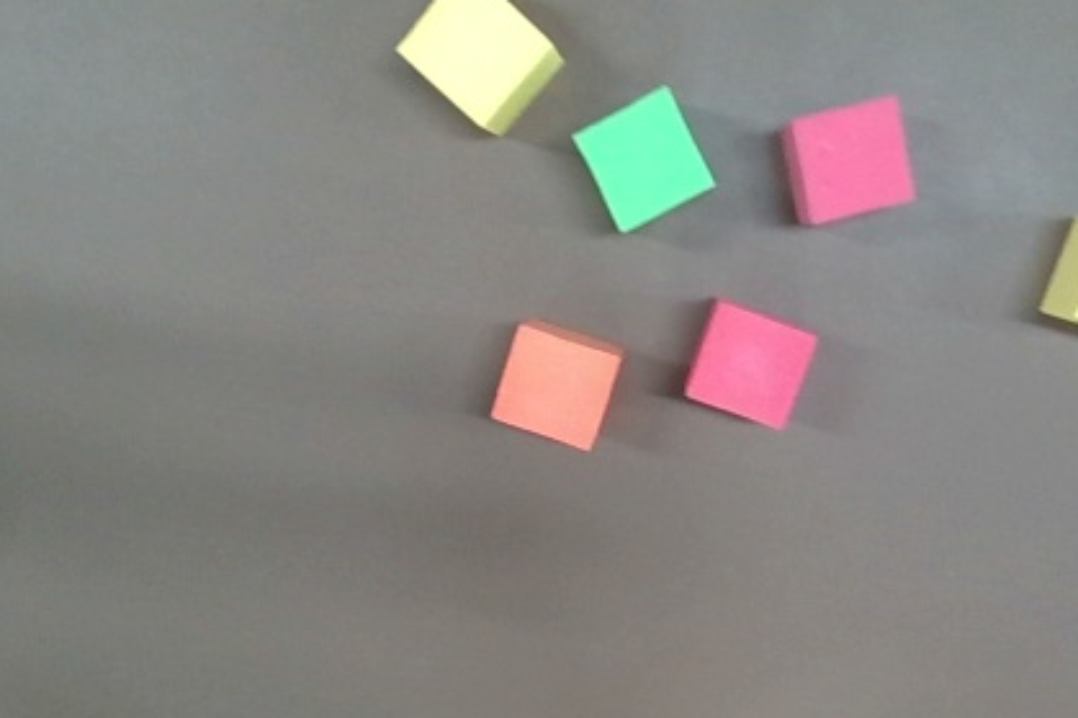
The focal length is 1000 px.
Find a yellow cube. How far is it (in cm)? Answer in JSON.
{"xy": [472, 42], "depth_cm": 54.8}
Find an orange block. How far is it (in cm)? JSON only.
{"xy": [557, 384], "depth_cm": 59.6}
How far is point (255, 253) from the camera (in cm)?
63.7
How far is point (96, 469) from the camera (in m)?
0.67
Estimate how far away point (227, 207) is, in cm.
63.0
